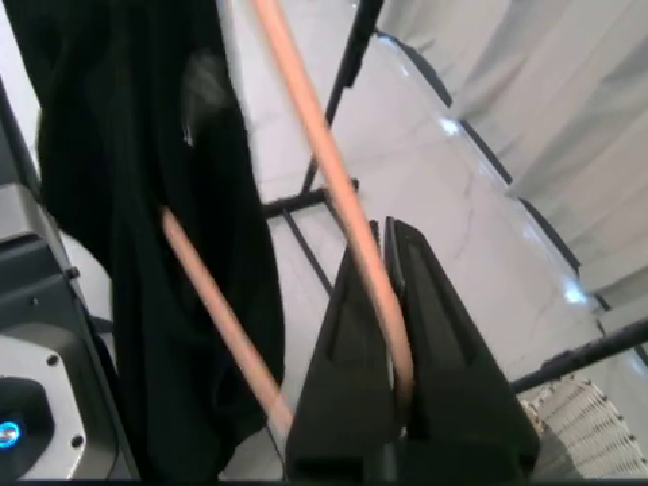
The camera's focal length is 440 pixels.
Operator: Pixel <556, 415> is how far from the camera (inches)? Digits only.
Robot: 31.7
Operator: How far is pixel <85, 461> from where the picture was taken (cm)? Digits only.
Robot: 29.3
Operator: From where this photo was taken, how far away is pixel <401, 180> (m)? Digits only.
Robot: 1.490
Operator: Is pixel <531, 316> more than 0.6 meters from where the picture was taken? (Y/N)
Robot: Y.
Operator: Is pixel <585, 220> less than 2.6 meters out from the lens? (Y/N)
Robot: Y.
